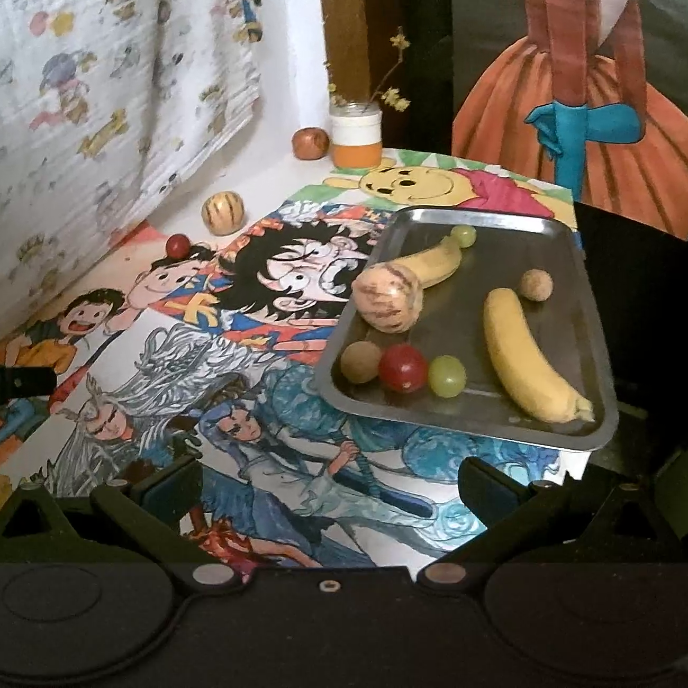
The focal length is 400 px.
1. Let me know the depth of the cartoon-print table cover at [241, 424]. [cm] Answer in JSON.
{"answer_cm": 24.6}
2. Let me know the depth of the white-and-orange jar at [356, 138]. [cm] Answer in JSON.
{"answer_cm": 53.5}
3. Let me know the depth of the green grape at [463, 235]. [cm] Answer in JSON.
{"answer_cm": 36.7}
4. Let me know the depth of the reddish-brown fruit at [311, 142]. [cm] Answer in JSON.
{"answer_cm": 60.3}
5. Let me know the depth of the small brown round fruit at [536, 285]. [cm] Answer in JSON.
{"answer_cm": 29.3}
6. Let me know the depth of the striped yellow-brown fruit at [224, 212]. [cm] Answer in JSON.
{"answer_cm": 41.7}
